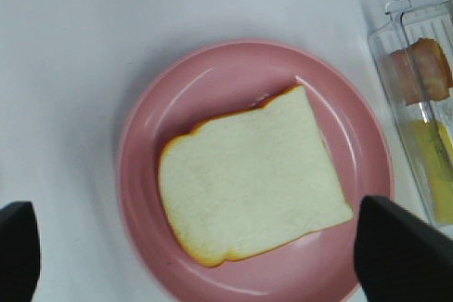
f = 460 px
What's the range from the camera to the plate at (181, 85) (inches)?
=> 13.3 in
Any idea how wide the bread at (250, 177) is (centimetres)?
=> 12.8 cm
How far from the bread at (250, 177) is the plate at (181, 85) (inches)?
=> 3.3 in
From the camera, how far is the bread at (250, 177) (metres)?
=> 0.327 m
